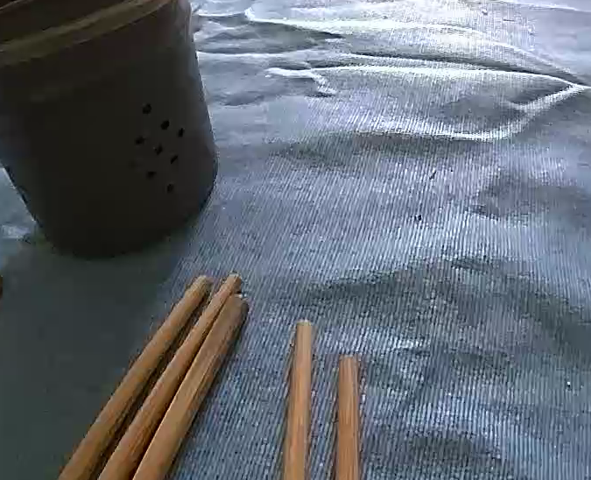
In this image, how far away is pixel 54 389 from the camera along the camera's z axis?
150mm

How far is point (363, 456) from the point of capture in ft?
0.414

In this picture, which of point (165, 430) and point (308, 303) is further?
point (308, 303)

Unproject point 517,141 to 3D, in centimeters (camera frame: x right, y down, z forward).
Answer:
(9.0, -4.5, 21.0)

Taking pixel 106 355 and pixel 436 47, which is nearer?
pixel 106 355

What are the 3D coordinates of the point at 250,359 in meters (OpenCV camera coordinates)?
(-0.013, 0.034, 0.150)

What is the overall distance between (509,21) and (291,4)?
0.439 feet

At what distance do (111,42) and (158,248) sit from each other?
0.253ft

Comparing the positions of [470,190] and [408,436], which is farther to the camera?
[470,190]

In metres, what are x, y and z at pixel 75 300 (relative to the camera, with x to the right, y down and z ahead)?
(-0.076, 0.017, 0.174)

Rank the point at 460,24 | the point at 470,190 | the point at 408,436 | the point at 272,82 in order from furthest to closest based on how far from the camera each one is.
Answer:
the point at 460,24 > the point at 272,82 > the point at 470,190 > the point at 408,436

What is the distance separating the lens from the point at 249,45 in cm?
28.5

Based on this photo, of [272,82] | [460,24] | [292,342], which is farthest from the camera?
[460,24]

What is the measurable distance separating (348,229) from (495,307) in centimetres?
5.5

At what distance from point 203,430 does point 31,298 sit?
0.088 metres

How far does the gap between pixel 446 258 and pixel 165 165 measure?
94 millimetres

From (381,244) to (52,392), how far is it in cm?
11.4

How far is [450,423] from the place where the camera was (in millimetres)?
129

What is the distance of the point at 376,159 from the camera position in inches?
8.10

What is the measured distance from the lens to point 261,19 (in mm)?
308

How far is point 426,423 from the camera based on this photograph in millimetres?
130

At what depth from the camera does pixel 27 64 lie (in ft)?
0.408

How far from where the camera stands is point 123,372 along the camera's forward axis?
15.2 centimetres
